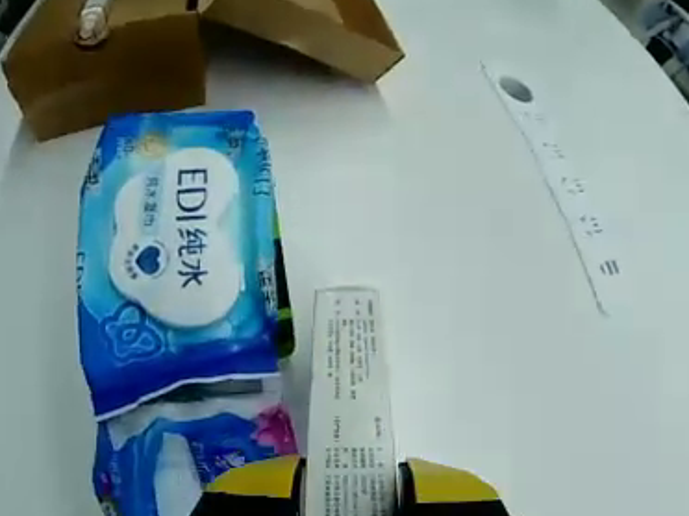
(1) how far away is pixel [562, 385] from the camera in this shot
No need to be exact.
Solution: About 234 mm
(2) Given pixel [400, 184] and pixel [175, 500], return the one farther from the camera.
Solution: Pixel [400, 184]
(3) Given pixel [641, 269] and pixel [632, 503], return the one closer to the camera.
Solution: Pixel [632, 503]
